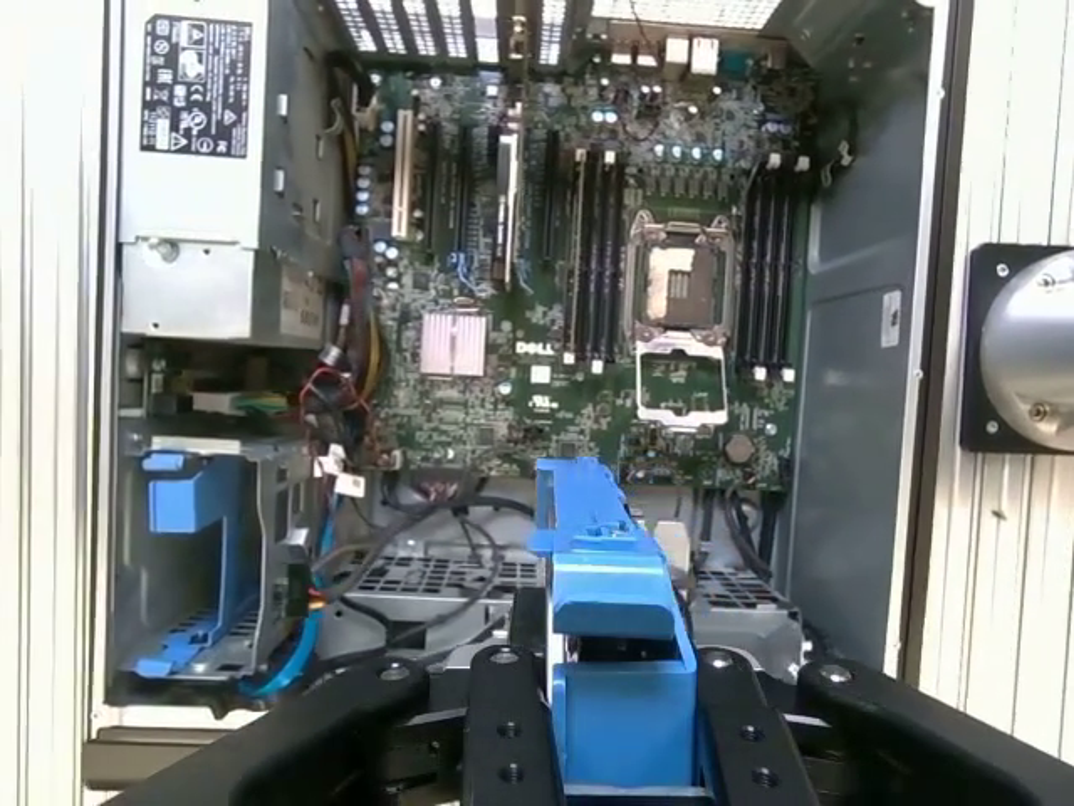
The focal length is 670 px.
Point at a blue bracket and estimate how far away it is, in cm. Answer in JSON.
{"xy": [613, 591], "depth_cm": 11.0}
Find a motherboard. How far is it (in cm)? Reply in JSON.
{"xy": [588, 276], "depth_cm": 47.4}
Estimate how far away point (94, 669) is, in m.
0.32
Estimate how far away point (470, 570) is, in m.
0.47
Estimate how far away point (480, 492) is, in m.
0.49
